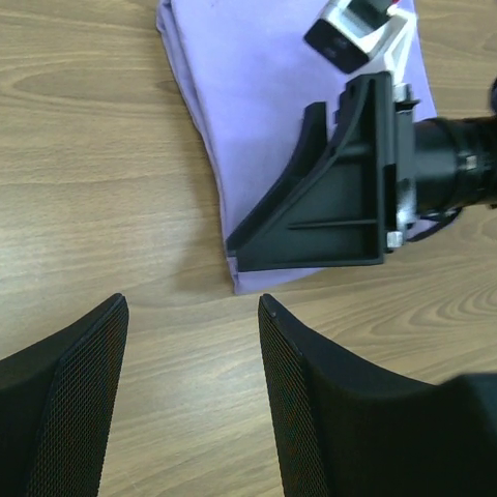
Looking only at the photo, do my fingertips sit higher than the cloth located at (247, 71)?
no
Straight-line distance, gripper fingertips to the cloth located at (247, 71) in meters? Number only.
0.213
